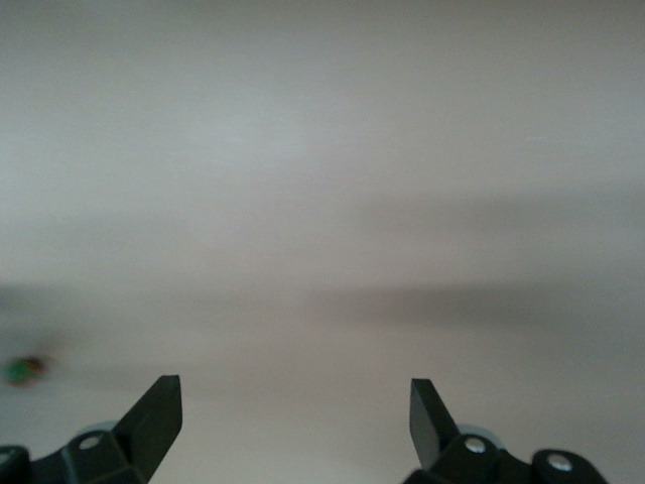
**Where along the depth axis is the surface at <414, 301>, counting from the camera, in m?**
roughly 0.354 m

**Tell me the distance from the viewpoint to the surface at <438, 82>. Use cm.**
roughly 31.4 cm

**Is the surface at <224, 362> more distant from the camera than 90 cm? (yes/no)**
no

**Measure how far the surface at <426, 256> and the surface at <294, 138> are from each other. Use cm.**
roughly 15.6 cm

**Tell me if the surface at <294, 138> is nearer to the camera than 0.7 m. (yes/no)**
yes

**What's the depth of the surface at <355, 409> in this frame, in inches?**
roughly 15.1 in

